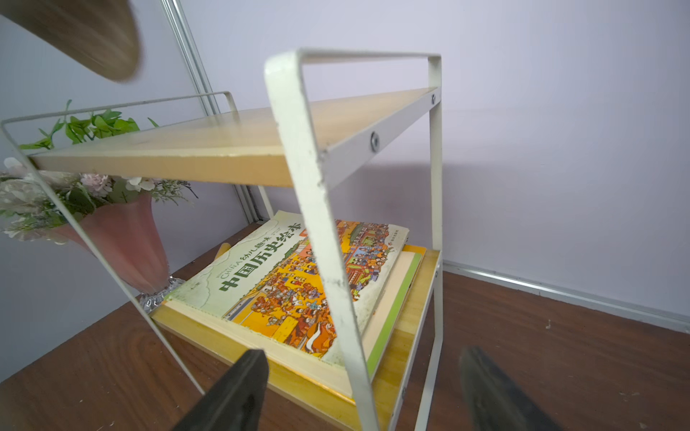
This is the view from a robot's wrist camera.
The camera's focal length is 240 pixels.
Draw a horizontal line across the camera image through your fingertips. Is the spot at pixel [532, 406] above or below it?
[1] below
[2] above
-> [1]
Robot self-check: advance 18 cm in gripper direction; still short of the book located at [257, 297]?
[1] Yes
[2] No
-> [2]
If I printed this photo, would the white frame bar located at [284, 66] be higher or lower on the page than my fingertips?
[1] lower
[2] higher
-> [2]
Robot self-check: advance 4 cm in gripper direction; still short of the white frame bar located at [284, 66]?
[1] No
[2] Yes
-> [1]
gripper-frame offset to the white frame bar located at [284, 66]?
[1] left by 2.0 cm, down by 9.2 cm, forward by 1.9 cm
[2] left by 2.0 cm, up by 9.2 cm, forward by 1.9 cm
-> [2]
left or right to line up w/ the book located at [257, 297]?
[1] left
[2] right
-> [1]
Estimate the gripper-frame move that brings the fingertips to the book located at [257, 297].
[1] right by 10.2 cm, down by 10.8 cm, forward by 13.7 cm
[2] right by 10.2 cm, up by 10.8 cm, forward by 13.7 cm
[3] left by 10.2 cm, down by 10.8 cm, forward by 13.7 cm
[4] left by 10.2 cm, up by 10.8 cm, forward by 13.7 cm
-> [3]
